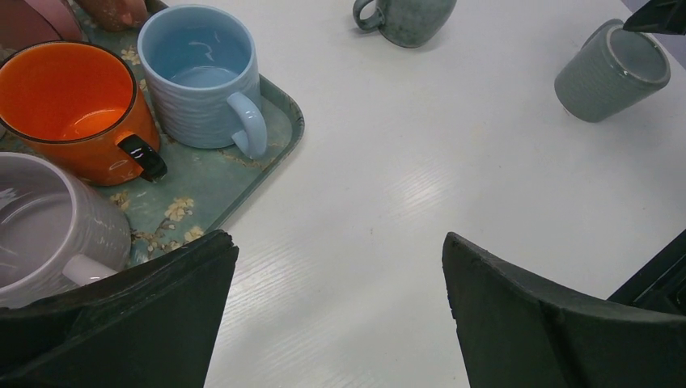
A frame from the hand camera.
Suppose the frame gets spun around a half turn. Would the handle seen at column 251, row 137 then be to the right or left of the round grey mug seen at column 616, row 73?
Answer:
right
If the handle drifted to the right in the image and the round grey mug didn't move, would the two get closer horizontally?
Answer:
yes
